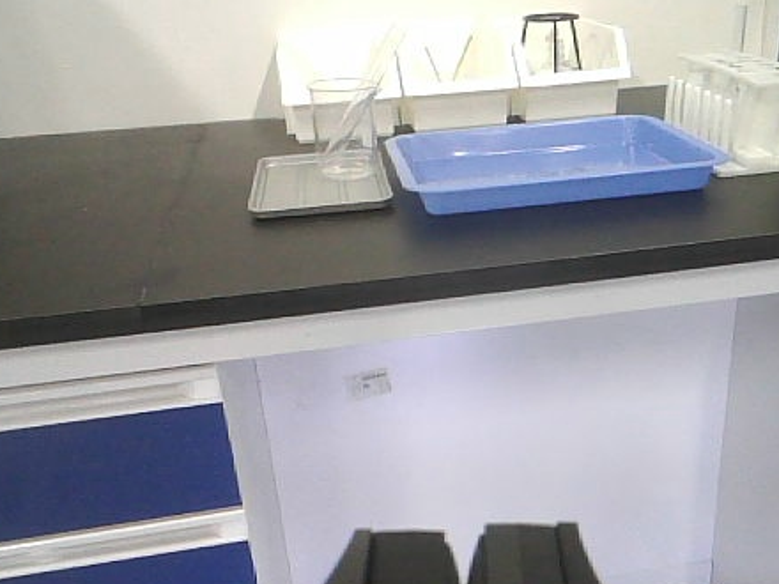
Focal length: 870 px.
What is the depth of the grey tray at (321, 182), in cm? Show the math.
Physical size ≈ 14.4 cm
Edge pixels: (252, 188), (386, 178)
Apparent size = √((386 − 252)² + (188 − 178)²) = 134 px
Distance from the camera = focal length × physical size ÷ apparent size = 870 × 14.4 ÷ 134 = 93.5 cm
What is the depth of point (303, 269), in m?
0.729
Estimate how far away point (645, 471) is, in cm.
129.7
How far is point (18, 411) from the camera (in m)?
0.716
